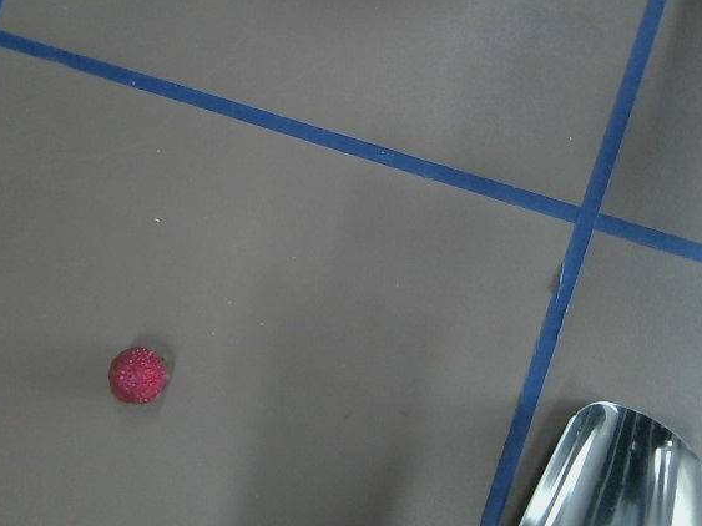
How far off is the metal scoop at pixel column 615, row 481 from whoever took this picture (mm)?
Around 300 mm
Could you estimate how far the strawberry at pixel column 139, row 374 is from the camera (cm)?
Around 32.2 cm
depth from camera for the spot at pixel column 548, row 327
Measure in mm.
Around 321 mm
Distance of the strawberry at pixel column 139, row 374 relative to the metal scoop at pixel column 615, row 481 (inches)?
Around 10.3 in
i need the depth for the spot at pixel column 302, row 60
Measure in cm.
Around 35.2 cm
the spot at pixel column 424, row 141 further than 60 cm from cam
No
